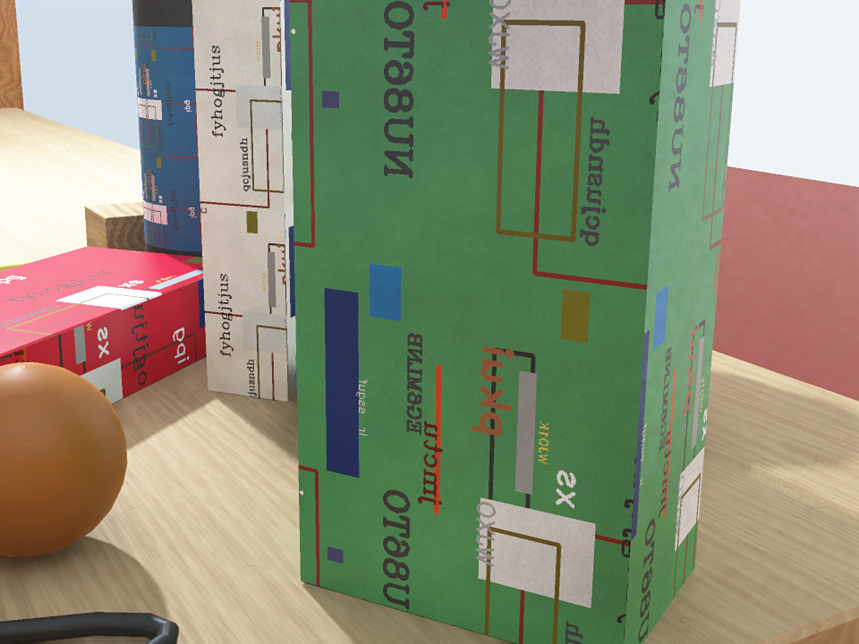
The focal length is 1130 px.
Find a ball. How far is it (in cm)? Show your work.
Pixel: (55, 458)
Edges: (63, 368), (63, 547)
Apparent span = 547 - 368 = 179 px
Physical span ~ 5.2 cm
Depth = focal length * physical span / apparent span = 1130 * 5.2 / 179 = 32.8 cm
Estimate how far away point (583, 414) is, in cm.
26.6
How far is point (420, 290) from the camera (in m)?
0.280
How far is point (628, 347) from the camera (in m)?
0.257
